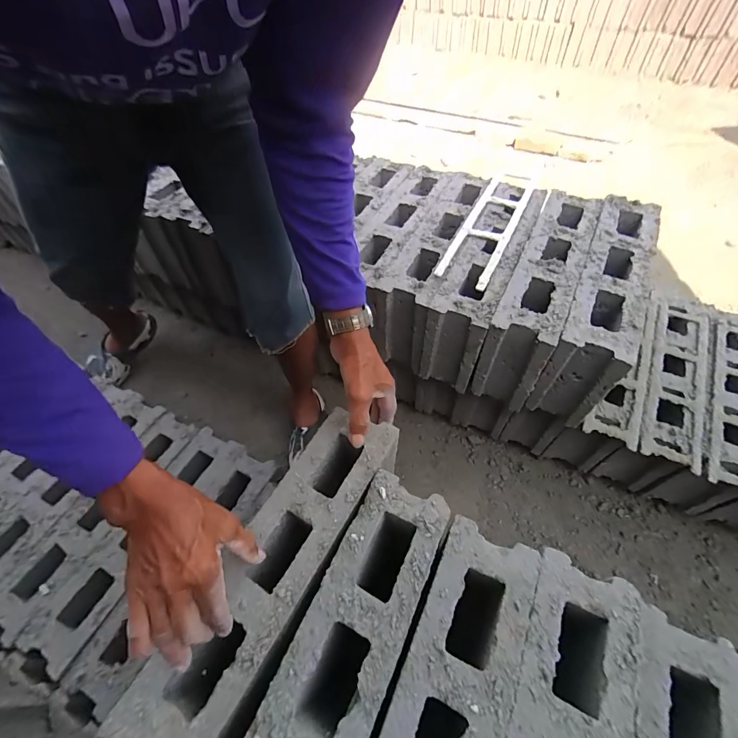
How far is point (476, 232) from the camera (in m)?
0.683
